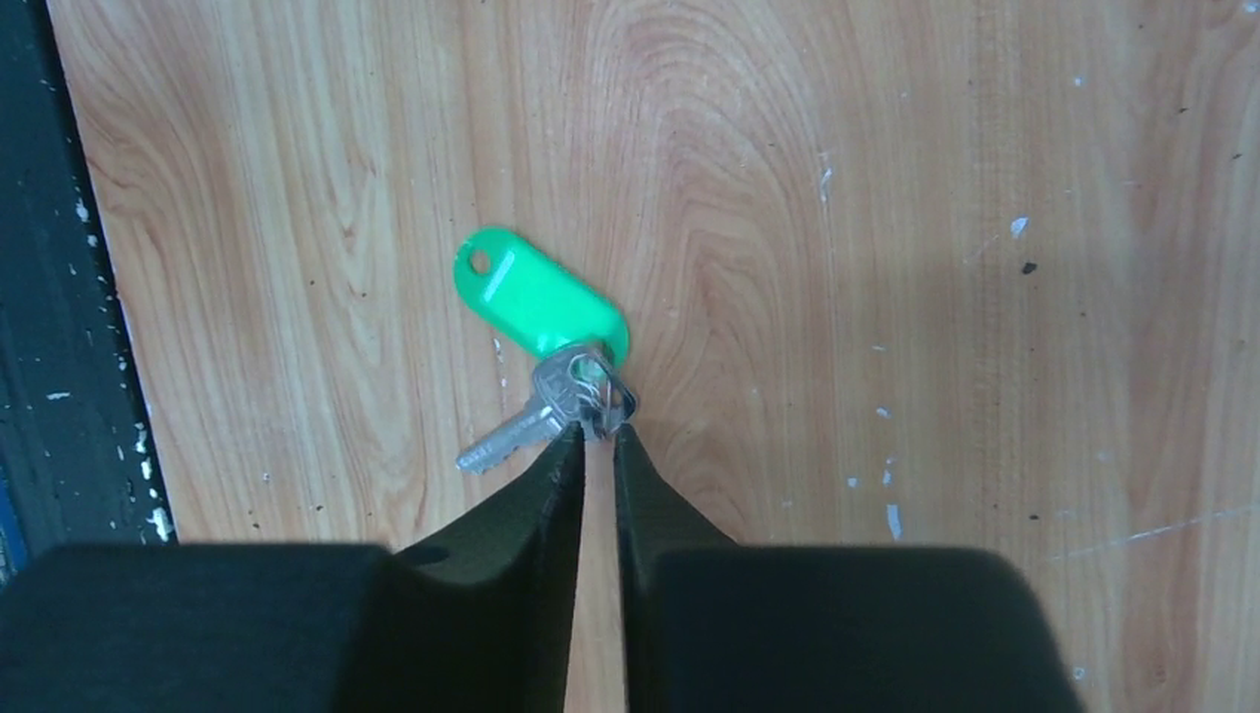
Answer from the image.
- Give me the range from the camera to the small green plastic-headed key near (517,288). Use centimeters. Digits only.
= 15.4
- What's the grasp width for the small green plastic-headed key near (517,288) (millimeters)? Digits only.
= 21
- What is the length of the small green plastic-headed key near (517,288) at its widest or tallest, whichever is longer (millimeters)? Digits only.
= 49
